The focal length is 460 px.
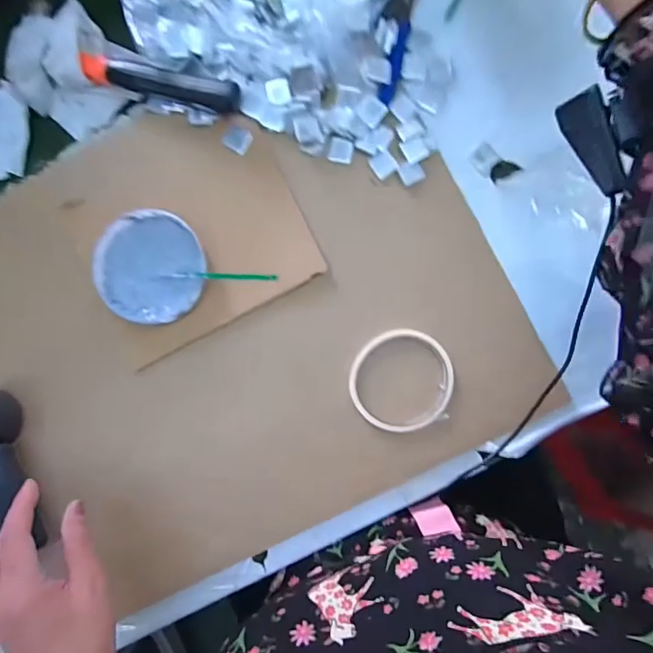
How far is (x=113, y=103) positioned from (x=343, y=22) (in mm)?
238

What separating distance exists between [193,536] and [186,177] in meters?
0.351

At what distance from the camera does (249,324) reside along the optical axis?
0.450m

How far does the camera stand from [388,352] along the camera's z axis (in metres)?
0.415

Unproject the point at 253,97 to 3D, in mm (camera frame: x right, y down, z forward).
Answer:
(-68, -199, 449)

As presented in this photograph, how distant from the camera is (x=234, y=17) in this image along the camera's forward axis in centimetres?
45.6

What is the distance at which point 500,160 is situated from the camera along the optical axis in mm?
443

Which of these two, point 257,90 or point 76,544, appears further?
point 257,90

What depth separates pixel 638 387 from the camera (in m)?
0.290

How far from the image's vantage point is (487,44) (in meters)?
0.455

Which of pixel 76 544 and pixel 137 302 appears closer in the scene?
pixel 76 544

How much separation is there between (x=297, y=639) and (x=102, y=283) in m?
0.345

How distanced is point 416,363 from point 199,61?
0.337 meters

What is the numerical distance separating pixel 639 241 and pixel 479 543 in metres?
0.212

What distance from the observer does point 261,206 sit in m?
0.444

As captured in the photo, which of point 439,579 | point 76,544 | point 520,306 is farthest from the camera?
point 520,306

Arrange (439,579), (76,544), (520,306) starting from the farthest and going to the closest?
(520,306) → (76,544) → (439,579)

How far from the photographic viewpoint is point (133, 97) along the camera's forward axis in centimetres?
48.1

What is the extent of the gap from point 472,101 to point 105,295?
1.221 ft

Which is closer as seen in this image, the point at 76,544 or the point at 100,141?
the point at 76,544

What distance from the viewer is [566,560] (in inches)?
9.93

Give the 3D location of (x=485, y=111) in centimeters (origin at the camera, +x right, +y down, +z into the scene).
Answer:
(13.8, -18.4, 45.0)

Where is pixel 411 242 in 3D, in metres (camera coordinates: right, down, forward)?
(0.077, -0.072, 0.448)
